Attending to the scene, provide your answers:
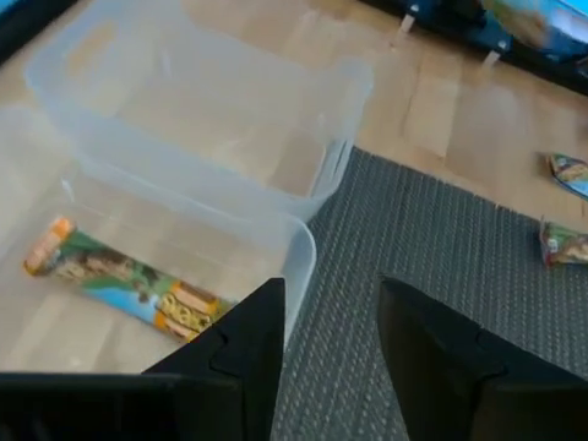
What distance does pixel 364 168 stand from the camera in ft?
1.15

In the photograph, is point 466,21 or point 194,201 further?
point 466,21

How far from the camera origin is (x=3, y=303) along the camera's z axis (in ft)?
0.76

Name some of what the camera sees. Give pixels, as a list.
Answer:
- bin [290,233]

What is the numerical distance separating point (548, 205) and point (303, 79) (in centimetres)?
26.2

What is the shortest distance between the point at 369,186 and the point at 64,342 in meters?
0.25

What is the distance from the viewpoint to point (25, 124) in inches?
11.54

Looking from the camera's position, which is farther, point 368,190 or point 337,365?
point 368,190

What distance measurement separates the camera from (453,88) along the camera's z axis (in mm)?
436

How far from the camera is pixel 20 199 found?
0.867ft

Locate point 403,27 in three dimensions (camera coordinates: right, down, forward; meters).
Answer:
(0.128, -0.225, 0.468)

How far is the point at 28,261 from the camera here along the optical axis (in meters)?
0.23

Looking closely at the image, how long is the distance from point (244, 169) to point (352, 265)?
0.11 m

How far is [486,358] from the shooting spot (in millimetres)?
63

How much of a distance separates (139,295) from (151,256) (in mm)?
46

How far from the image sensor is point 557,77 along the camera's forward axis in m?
0.48

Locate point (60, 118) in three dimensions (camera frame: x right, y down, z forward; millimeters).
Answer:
(-133, -58, 220)

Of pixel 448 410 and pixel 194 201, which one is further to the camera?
pixel 194 201
